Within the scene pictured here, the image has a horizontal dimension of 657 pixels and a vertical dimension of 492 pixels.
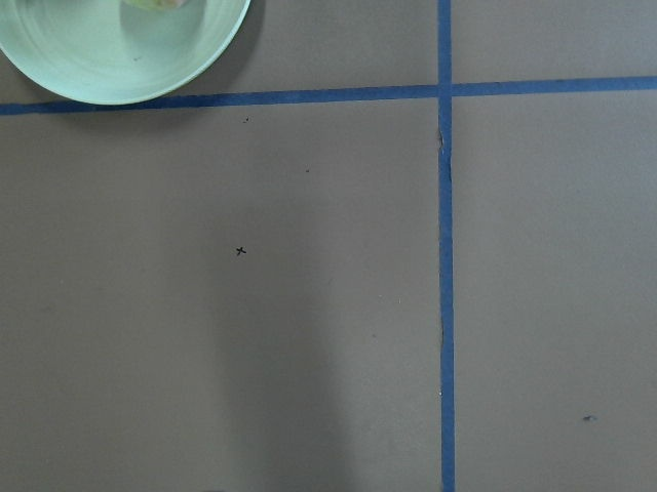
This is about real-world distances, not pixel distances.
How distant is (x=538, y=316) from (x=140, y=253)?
12.94 inches

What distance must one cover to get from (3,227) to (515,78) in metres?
0.44

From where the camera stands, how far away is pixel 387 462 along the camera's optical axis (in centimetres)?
38.8

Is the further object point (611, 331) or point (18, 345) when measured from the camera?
point (18, 345)

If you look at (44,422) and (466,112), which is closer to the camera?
(466,112)

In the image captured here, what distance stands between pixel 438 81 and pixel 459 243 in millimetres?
130

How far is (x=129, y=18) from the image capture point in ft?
1.27

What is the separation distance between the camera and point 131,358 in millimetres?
402

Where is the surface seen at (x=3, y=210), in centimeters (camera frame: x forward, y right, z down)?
(40.6, -28.0, -2.9)

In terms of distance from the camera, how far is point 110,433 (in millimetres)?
405

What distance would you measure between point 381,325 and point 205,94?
0.24 metres

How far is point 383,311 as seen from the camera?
385 millimetres

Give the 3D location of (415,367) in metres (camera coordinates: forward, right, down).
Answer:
(0.384, 0.069, 0.100)

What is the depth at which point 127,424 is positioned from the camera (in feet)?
1.33

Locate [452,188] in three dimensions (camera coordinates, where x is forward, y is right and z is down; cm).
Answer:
(37.8, 9.7, -4.5)

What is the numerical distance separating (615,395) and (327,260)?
0.25 metres

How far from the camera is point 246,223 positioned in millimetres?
391

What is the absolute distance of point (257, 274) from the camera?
392mm

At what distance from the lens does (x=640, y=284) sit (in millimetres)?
369

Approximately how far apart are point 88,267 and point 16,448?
174mm
